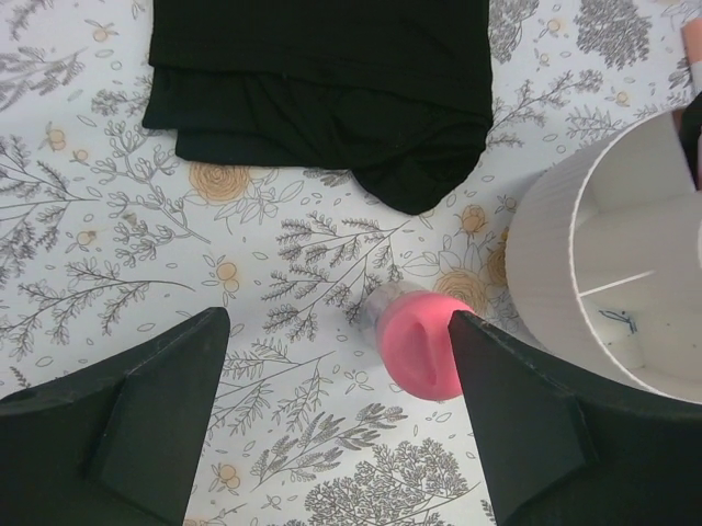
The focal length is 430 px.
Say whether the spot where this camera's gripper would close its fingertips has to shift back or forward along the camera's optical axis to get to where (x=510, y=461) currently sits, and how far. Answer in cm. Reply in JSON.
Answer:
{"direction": "back", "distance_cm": 5.0}

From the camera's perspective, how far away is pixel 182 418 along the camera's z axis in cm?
11.0

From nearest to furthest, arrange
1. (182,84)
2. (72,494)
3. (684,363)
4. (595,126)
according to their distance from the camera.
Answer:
(72,494), (684,363), (182,84), (595,126)

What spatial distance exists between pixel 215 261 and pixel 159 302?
4.5 cm

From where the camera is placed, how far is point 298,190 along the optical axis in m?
0.288

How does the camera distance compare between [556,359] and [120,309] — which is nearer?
[556,359]

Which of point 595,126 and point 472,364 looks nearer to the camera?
point 472,364

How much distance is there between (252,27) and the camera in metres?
0.270

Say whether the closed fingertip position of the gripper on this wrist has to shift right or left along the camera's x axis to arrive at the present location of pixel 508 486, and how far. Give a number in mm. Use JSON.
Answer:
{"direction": "right", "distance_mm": 40}

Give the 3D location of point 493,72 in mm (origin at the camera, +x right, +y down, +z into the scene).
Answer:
(107, -137, 302)

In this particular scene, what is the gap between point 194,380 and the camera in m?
0.118

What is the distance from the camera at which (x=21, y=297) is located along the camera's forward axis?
0.892ft

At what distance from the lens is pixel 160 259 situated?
27.9 cm

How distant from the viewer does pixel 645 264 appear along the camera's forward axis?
20.7cm

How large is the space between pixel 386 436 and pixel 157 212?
0.212m

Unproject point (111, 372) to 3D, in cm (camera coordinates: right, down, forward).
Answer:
(-4.8, 2.2, 8.9)

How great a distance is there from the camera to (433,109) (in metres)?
0.276

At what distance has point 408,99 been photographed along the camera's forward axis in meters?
0.276

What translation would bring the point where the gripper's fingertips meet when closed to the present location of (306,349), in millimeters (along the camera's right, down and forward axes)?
(-22, 36, 135)

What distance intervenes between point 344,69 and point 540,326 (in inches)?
7.75

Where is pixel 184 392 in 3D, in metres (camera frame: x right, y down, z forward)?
(-0.041, 0.033, 0.112)

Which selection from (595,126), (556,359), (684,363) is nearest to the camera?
(556,359)

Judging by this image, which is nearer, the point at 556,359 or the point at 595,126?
the point at 556,359

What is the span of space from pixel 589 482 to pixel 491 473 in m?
0.048

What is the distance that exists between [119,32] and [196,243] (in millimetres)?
151

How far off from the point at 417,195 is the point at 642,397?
8.48 inches

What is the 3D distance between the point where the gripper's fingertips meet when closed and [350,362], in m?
0.144
